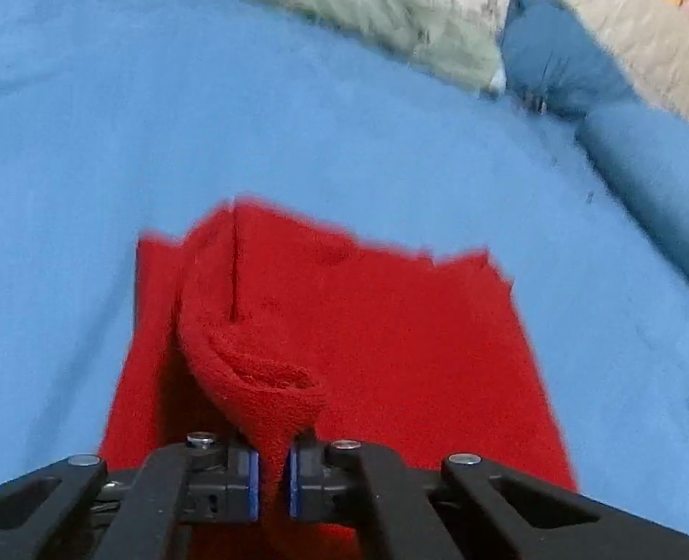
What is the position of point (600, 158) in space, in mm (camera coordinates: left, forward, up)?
(-564, 1073, 264)

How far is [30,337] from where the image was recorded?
7.99 inches

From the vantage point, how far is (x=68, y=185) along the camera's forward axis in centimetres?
29.1

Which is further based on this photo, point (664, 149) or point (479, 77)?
point (479, 77)

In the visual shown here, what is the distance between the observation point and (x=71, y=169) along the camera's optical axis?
30.4cm

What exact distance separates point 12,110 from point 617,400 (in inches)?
20.22

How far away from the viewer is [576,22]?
4.448 ft

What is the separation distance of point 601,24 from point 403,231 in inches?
58.11

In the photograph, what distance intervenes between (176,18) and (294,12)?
0.433 metres

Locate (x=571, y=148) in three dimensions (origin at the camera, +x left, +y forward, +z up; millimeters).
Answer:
(-521, 1132, 297)

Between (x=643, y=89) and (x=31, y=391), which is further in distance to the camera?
(x=643, y=89)

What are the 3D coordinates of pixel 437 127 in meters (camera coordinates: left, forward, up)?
(-0.135, 0.743, 0.215)

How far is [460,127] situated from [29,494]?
814mm

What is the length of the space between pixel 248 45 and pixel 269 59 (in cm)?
4.7

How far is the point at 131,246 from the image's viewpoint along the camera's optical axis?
0.908ft

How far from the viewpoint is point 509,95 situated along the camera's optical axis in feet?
4.337

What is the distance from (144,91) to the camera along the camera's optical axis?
432mm

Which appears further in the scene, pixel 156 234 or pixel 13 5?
pixel 13 5

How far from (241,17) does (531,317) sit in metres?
0.677

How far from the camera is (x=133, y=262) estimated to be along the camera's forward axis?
268 mm

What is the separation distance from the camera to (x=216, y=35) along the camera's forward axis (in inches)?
26.02

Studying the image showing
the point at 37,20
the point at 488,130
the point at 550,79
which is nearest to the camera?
the point at 37,20

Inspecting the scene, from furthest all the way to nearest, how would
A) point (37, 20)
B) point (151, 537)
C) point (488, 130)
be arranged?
point (488, 130) > point (37, 20) > point (151, 537)
